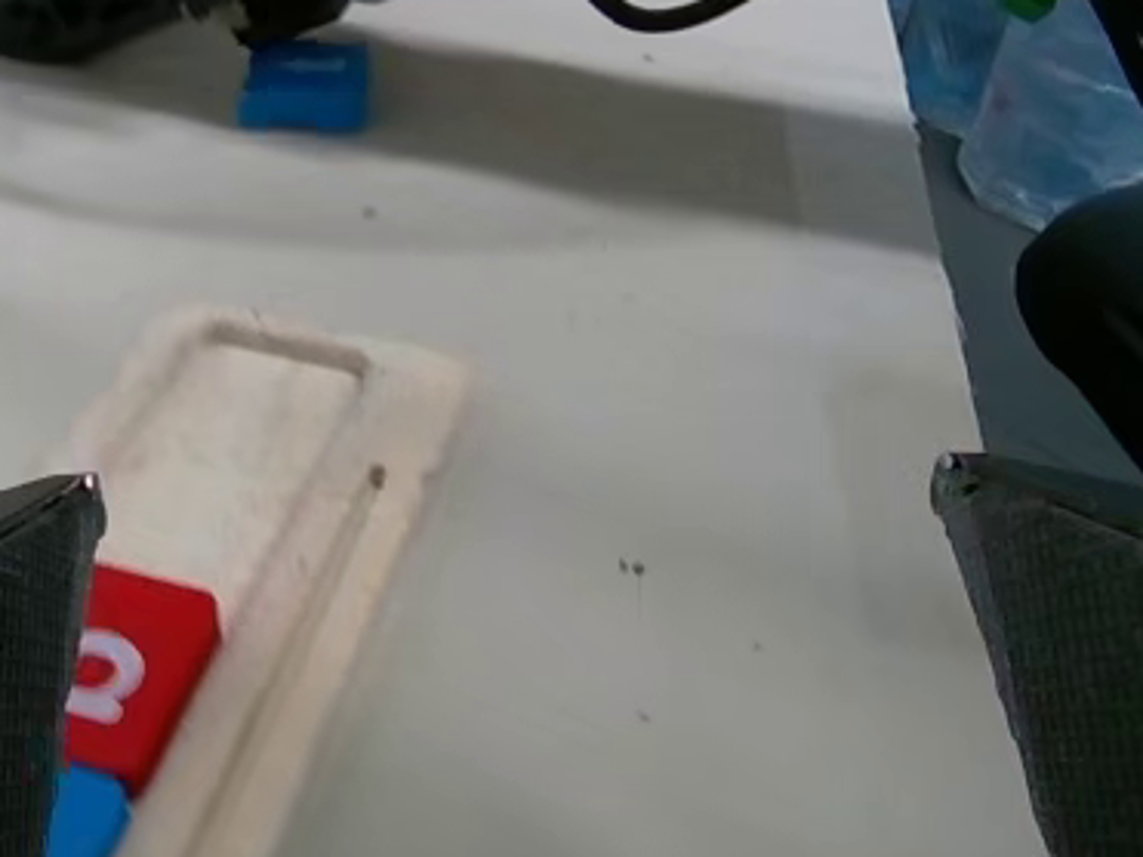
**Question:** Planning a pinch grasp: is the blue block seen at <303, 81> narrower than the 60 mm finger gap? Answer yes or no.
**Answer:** Yes

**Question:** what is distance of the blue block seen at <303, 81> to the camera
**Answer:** 292 mm

